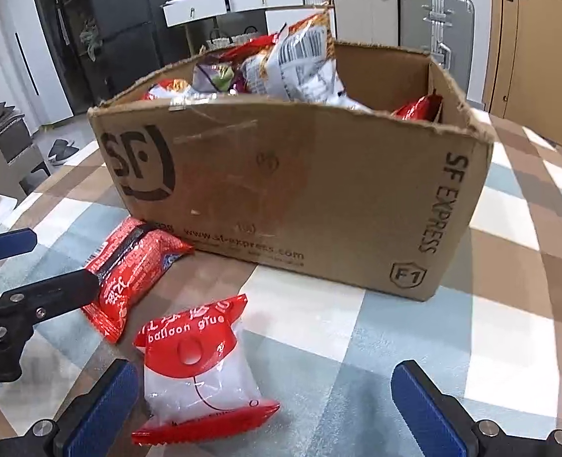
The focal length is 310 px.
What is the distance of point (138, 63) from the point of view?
6.566 ft

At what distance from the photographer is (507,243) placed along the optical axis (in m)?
0.212

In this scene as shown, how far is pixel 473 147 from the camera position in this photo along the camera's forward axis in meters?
0.103

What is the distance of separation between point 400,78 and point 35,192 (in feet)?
1.675

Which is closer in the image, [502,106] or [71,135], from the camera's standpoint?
[502,106]

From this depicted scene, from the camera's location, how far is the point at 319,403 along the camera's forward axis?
139 mm

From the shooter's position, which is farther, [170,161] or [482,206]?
[482,206]

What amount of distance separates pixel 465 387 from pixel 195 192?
19.7 centimetres

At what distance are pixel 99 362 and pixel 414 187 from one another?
0.211m

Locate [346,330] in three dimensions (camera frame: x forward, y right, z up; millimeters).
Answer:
(170, 39, -59)

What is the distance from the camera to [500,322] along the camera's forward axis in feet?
0.527

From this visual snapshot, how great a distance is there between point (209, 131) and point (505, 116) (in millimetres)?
2559

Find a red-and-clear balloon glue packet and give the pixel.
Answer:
[201, 373]

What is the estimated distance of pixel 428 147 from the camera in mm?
111

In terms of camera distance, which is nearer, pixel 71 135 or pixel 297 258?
pixel 297 258

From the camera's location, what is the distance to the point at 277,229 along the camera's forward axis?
0.585ft

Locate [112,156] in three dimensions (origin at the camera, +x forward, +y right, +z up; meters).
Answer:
(0.181, -0.112, 0.053)

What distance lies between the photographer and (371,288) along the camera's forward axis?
0.186 metres
